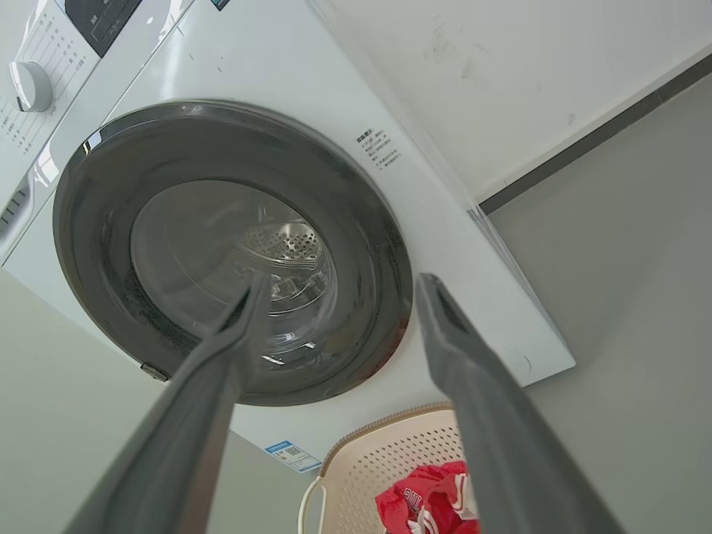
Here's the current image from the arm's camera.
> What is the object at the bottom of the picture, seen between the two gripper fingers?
A perforated laundry basket.
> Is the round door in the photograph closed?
Yes, it is closed.
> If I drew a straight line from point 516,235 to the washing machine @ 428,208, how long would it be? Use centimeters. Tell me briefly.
~60.0 centimeters
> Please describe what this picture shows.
A tilted view shows a white front-loading washing machine with a dark-rimmed round door, beside a perforated beige basket holding red and white fabric, with two blurred gripper fingers in the foreground.
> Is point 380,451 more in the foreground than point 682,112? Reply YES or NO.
YES
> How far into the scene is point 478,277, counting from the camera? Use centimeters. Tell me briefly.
50.8 centimeters or so.
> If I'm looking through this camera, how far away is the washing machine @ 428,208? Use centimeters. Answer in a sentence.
Its depth is about 45.4 centimeters.
